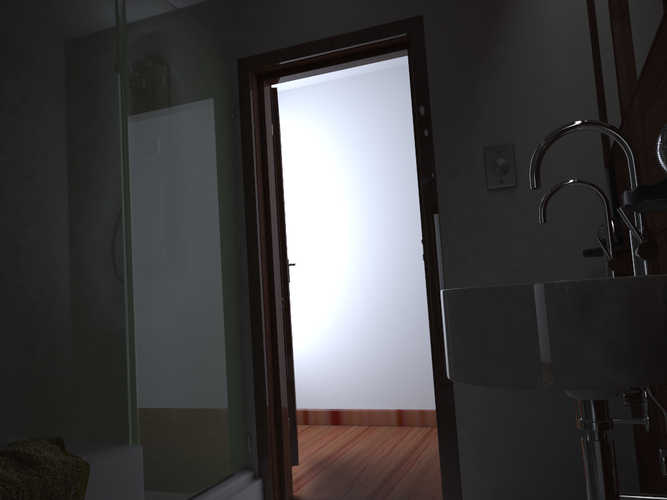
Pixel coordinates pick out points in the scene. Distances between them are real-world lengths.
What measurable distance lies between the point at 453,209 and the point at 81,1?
155 cm

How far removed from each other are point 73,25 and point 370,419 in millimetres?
2958

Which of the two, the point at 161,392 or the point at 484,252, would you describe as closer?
the point at 161,392

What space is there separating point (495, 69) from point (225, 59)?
120 cm

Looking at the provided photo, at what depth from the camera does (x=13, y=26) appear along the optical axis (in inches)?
84.3

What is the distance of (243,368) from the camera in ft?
8.32

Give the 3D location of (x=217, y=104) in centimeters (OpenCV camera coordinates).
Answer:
(-51, -64, 254)

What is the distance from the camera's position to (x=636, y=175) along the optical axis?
1.04m

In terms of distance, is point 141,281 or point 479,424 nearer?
point 141,281

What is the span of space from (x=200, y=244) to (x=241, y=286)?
1.14 feet

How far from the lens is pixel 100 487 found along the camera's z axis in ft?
5.35

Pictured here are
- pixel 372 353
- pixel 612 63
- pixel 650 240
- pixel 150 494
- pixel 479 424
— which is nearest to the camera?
pixel 650 240

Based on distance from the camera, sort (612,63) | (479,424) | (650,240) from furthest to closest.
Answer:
(479,424) > (612,63) > (650,240)

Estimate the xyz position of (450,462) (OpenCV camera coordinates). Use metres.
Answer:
(0.45, 0.81, 2.20)

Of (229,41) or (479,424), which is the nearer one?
(479,424)

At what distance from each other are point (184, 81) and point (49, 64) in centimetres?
49

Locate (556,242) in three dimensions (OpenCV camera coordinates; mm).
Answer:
(817, -27, 2116)

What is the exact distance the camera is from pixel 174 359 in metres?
2.09

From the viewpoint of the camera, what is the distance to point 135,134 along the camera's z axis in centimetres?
200

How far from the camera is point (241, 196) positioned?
261 cm

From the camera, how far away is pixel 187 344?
217 cm

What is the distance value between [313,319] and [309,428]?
2.45 ft

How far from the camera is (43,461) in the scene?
1503 millimetres
